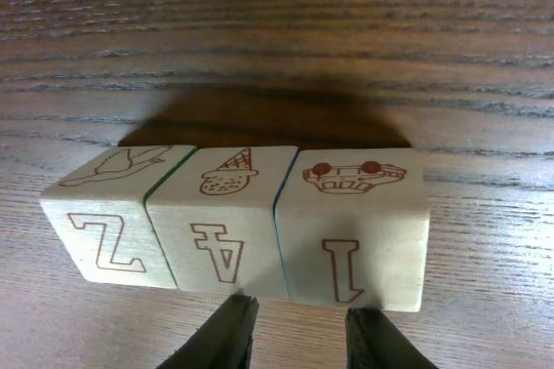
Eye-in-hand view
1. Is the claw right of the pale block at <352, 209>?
no
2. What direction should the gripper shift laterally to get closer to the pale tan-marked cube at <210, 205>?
left
